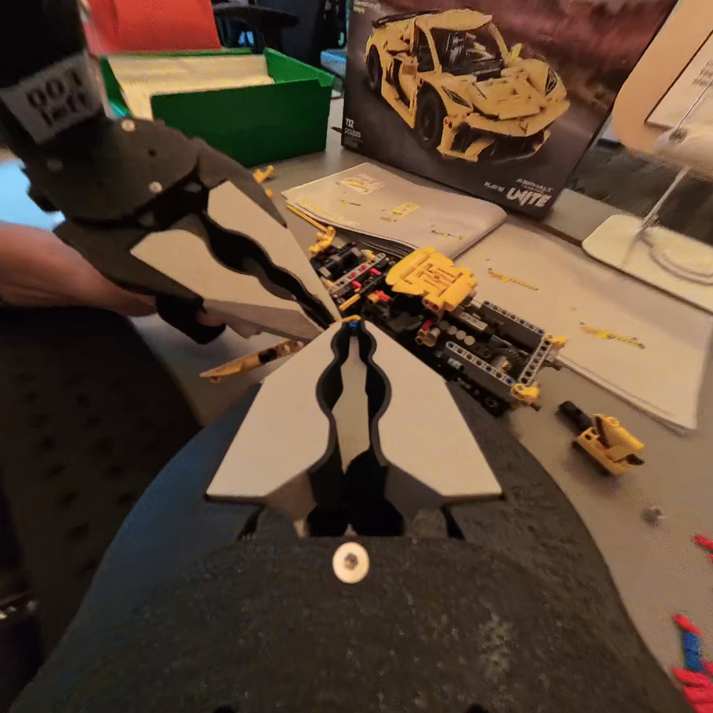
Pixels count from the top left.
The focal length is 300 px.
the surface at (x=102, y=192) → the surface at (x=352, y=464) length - 20 cm.
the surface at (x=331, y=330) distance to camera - 12 cm.
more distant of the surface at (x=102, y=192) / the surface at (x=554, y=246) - The surface at (x=554, y=246).
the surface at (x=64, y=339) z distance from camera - 23 cm.
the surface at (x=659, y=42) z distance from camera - 29 cm.
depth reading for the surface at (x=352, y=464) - 21 cm.
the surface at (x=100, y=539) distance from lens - 16 cm.
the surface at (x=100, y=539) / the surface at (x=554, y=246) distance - 52 cm.
